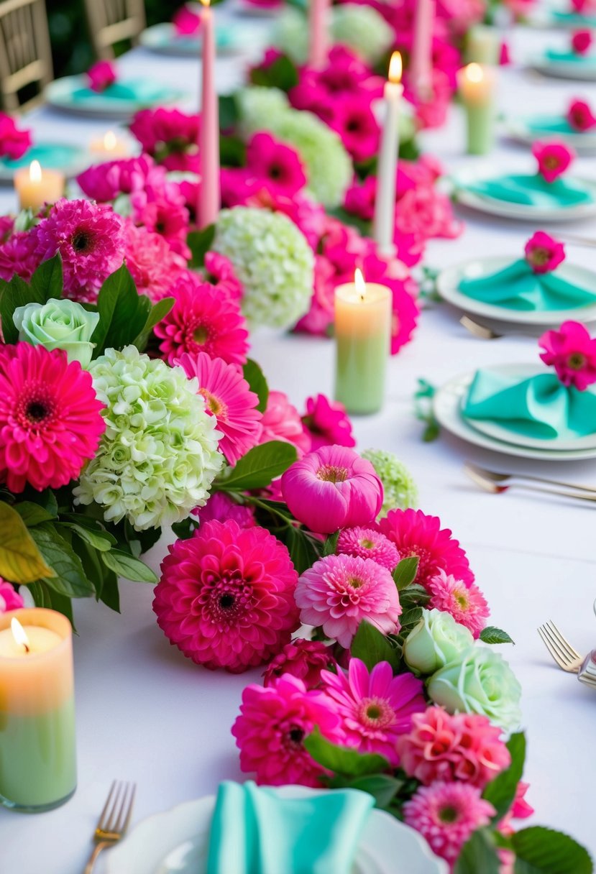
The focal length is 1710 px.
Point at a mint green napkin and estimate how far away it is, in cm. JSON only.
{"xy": [527, 290], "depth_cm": 210.0}
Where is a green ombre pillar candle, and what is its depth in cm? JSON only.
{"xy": [363, 343], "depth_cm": 184.6}
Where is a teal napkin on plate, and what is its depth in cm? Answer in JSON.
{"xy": [532, 190], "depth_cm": 251.0}
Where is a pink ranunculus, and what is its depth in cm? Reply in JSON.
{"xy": [332, 489], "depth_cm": 147.0}
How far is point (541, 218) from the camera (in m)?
2.482
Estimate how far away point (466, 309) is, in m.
2.117
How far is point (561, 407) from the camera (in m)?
1.795
